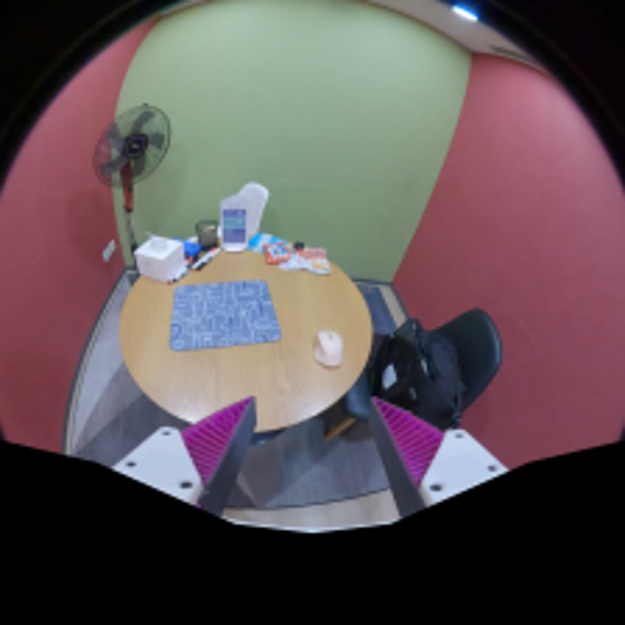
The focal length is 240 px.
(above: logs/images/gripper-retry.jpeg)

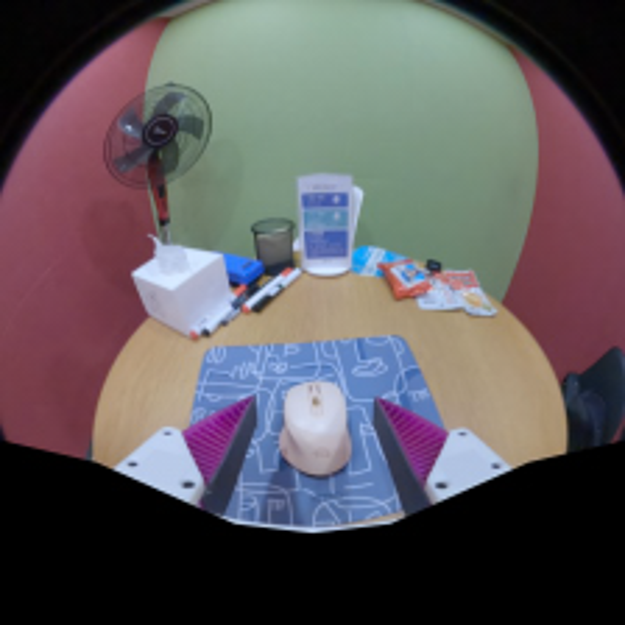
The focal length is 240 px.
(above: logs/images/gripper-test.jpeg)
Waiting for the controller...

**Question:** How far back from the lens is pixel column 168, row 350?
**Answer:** About 336 millimeters from the camera.

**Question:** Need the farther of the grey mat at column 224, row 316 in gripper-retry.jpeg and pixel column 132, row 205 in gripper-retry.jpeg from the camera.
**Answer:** Pixel column 132, row 205 in gripper-retry.jpeg is deeper.

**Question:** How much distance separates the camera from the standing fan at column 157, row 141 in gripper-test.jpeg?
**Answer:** 536 millimeters, roughly.

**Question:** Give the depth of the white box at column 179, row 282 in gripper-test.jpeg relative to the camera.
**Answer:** 313 millimeters or so.

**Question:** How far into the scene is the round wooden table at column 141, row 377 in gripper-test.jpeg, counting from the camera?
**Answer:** 288 millimeters.

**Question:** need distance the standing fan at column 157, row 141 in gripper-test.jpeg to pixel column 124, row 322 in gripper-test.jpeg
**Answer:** approx 1029 millimeters

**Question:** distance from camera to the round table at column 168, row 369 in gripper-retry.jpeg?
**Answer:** I'd estimate 496 millimeters.

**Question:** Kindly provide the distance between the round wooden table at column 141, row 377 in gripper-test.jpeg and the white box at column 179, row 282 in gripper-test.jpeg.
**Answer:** My estimate is 157 millimeters.

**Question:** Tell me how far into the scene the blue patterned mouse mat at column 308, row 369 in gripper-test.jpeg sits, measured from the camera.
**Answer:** The depth is 314 millimeters.

